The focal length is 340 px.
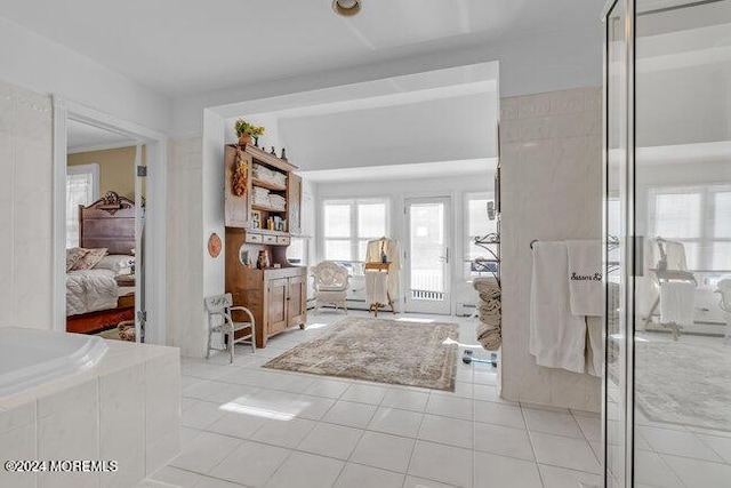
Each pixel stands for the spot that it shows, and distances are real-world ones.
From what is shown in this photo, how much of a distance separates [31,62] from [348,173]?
3656 millimetres

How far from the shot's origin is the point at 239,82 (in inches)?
118

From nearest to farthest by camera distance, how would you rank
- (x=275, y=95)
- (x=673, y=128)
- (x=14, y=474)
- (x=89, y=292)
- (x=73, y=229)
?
(x=14, y=474) < (x=673, y=128) < (x=275, y=95) < (x=89, y=292) < (x=73, y=229)

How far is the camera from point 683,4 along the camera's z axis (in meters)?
1.32

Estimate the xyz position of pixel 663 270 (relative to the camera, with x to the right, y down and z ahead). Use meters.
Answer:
(1.13, 0.10, 1.28)

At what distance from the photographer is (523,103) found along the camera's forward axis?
2.32m

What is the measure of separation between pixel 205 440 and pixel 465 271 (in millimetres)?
4413

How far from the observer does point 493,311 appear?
8.30ft

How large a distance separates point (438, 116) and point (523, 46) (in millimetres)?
2074

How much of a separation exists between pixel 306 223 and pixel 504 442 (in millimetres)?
4627

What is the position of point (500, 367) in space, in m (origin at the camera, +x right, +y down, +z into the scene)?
(0.97, 0.88, 2.41)

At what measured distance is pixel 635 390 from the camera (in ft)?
4.03

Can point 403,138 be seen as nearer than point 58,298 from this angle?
No

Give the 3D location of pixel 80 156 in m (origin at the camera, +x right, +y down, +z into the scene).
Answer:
(-4.20, -1.30, 4.98)

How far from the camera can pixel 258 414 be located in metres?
2.13

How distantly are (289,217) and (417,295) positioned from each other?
259 cm

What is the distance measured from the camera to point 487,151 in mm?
4316

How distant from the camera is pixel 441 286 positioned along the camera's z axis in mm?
5555

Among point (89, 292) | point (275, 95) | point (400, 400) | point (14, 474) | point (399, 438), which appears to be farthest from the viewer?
point (89, 292)

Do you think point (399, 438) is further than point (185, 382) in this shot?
No

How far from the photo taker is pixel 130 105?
2928mm

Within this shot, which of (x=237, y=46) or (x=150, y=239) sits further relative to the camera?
(x=150, y=239)

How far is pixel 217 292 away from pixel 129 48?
213cm
